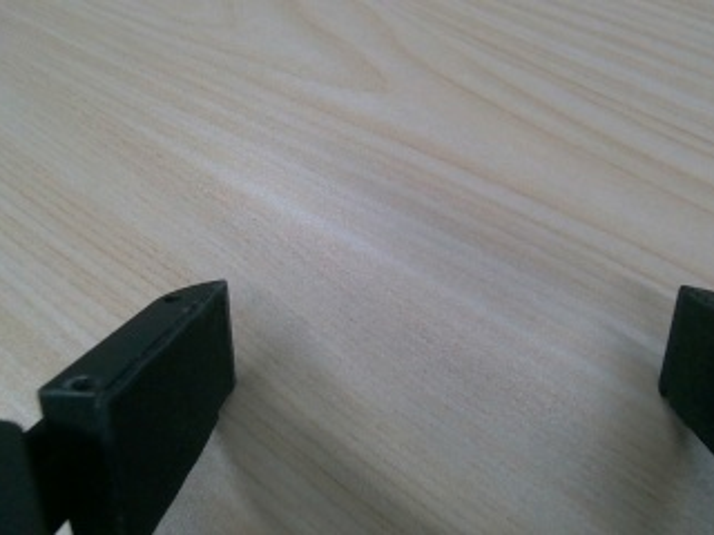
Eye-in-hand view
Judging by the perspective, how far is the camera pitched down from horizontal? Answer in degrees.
about 62°
